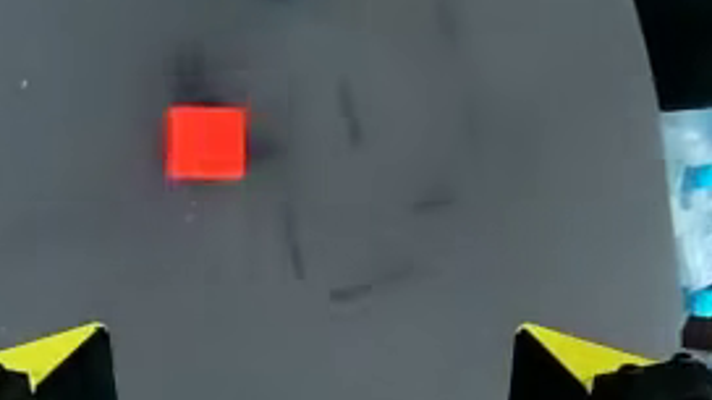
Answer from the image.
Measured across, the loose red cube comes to three centimetres.
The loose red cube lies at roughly twenty-three centimetres from the camera.
